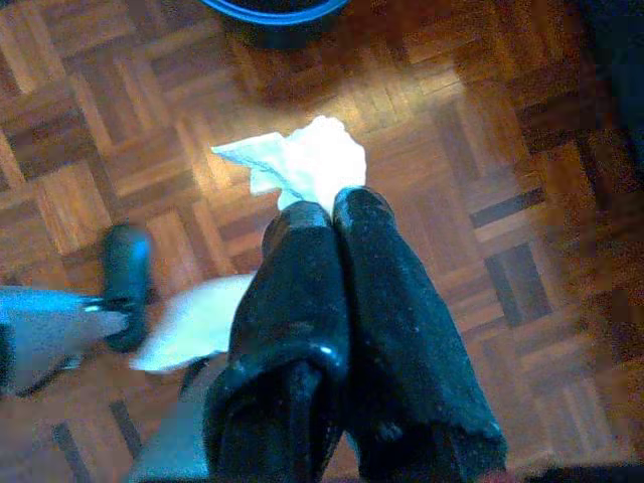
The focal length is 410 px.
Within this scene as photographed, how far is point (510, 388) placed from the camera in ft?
2.250

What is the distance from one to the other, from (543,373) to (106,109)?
82.8 centimetres

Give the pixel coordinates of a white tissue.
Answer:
(297, 161)

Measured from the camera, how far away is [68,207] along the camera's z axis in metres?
0.632

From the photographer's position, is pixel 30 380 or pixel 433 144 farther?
pixel 433 144

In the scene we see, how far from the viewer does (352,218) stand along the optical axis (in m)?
0.077

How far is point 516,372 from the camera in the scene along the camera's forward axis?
685mm

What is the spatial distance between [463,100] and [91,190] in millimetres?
608

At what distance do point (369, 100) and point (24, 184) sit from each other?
21.73 inches

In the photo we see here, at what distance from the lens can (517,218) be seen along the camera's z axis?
2.212ft

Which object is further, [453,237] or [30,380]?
[453,237]

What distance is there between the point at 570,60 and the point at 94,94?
76.2 cm

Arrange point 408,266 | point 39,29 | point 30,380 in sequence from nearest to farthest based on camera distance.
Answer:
1. point 408,266
2. point 30,380
3. point 39,29

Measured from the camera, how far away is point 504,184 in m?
0.669

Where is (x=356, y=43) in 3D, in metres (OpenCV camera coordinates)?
(0.058, -0.307, 0.640)

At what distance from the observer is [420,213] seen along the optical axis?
663mm

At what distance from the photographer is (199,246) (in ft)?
2.112

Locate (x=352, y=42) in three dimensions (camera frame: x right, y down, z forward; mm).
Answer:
(51, -309, 640)
